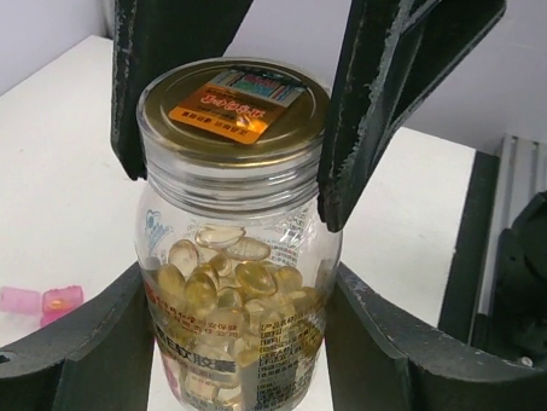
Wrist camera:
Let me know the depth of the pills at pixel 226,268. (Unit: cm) 9.7 cm
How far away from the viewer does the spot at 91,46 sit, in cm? 85.2 cm
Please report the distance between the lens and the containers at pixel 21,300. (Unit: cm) 47.5 cm
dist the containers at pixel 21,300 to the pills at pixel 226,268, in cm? 46.2 cm
